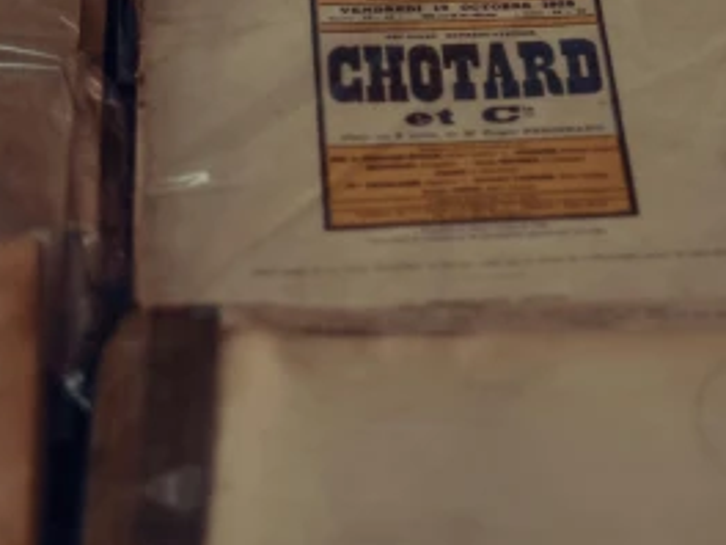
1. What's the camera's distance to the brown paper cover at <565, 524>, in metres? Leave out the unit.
0.552
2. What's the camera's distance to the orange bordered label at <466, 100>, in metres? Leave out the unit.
0.635
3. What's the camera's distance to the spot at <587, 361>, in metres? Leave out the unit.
0.572
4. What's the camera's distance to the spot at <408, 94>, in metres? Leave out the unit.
0.636
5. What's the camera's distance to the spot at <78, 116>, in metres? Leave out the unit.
0.624
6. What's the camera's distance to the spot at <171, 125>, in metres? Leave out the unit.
0.626
